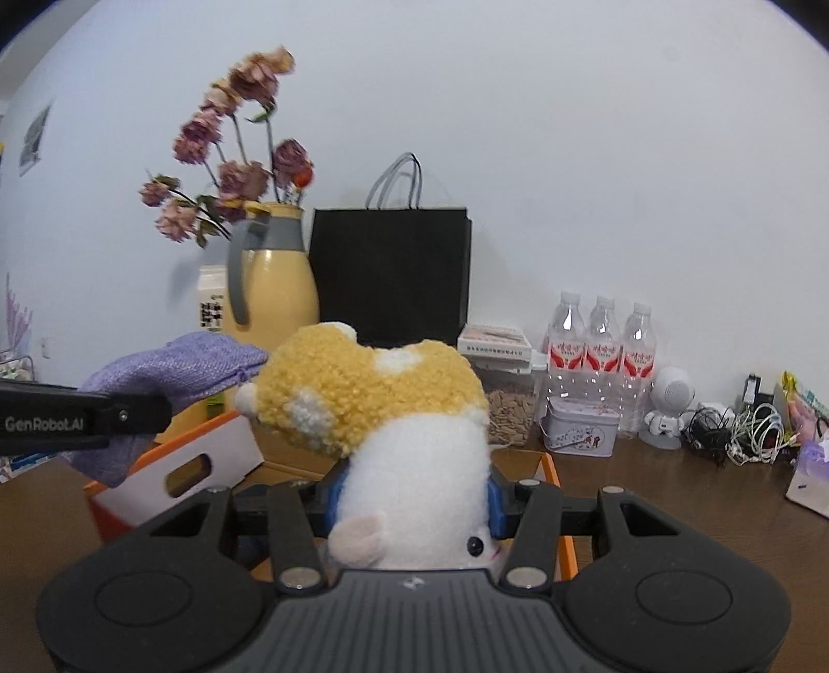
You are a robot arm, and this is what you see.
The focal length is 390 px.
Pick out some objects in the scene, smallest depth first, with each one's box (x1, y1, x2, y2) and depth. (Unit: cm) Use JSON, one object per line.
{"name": "dried rose", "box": [228, 53, 278, 105], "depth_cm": 33.2}
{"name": "dried rose", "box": [263, 46, 295, 75], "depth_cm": 34.7}
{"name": "dried rose", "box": [181, 109, 221, 143], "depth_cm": 40.9}
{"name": "dried rose", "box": [201, 79, 241, 115], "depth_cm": 43.3}
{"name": "dried rose", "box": [292, 162, 314, 189], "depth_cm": 43.6}
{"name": "yellow pitcher", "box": [223, 201, 319, 352], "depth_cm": 45.0}
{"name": "dried rose", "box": [219, 160, 268, 201], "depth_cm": 46.6}
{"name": "dried rose", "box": [273, 139, 308, 188], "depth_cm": 46.6}
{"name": "dried rose", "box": [156, 200, 197, 242], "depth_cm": 48.4}
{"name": "dried rose", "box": [173, 135, 209, 164], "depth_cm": 48.8}
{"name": "clear plastic container", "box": [469, 352, 546, 447], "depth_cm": 52.7}
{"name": "dried rose", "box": [139, 180, 170, 207], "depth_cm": 53.6}
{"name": "plastic water bottle", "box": [620, 303, 656, 433], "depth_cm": 54.0}
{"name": "black paper bag", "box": [309, 208, 471, 347], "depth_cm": 54.7}
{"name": "plastic water bottle", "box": [584, 296, 622, 373], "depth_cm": 55.7}
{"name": "plastic water bottle", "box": [544, 292, 585, 370], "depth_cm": 56.9}

